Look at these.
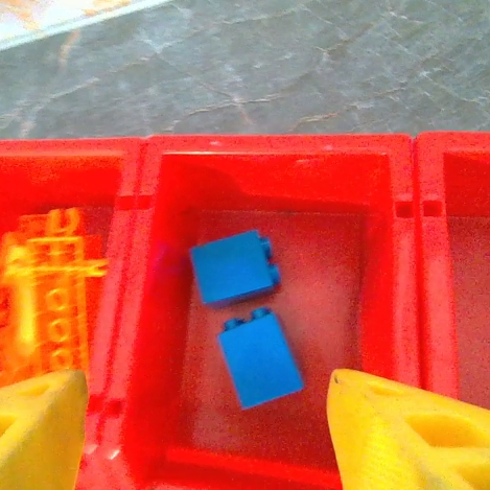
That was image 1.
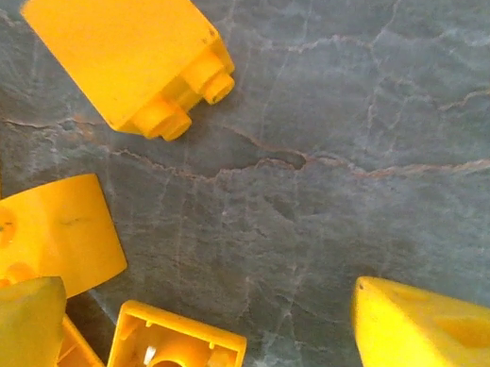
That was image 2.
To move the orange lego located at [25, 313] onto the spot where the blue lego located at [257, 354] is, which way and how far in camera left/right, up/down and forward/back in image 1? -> Right: 5.0 in, down: 0.6 in, back: 1.2 in
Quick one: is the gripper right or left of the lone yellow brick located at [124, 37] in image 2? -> Right
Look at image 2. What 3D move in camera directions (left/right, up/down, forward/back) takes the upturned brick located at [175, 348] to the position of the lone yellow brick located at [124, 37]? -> Left: 0.4 in, up: 3.1 in, back: 0.8 in
